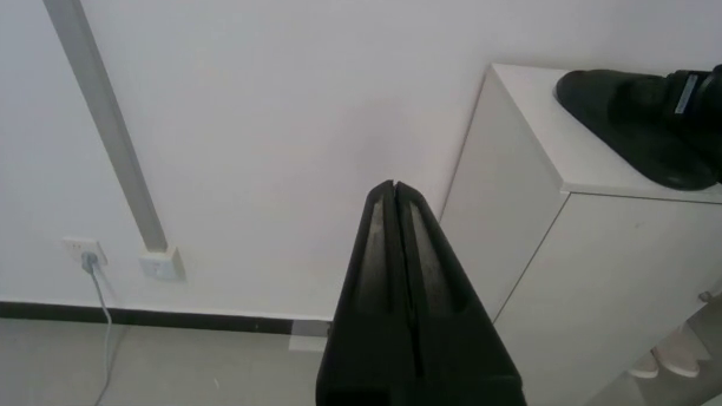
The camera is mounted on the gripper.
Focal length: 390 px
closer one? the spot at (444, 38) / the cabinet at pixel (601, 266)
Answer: The cabinet at pixel (601, 266)
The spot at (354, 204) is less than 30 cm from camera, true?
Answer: No
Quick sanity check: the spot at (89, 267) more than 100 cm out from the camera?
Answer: No
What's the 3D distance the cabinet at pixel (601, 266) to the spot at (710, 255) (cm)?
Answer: Roughly 9.5 cm
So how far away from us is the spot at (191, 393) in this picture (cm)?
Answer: Roughly 69.0 cm
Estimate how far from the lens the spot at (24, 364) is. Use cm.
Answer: Roughly 69.0 cm
